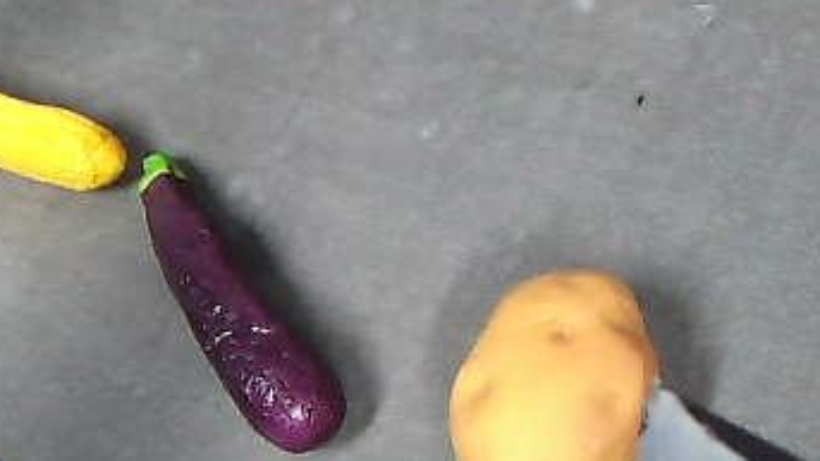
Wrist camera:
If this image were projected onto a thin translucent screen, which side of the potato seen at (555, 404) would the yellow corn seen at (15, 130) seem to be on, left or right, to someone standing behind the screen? Right
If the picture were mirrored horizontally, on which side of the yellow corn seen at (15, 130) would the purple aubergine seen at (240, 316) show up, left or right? Left
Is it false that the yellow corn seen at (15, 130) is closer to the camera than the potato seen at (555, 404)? Yes
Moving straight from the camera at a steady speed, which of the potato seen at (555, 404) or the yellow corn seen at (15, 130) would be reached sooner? The potato
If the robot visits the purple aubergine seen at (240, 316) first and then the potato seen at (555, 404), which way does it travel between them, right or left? Right
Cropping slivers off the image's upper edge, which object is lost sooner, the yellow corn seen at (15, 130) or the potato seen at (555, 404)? The yellow corn
